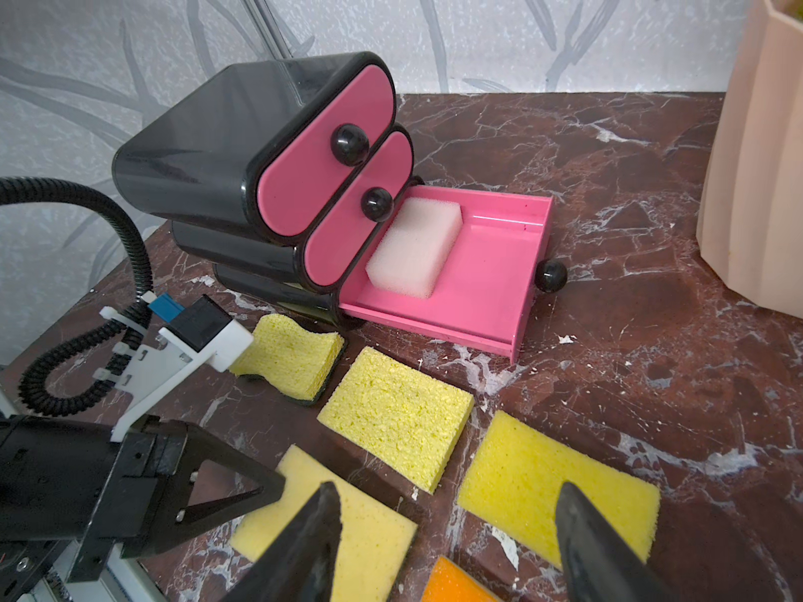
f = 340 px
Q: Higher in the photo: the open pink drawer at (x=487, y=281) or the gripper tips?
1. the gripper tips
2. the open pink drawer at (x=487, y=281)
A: 2
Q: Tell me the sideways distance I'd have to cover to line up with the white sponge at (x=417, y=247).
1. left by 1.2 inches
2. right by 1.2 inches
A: 1
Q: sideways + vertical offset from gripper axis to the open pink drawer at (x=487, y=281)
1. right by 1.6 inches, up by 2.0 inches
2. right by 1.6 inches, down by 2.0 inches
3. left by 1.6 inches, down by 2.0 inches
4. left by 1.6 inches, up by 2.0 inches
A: 2
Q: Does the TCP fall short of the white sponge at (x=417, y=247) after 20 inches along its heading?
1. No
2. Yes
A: 1
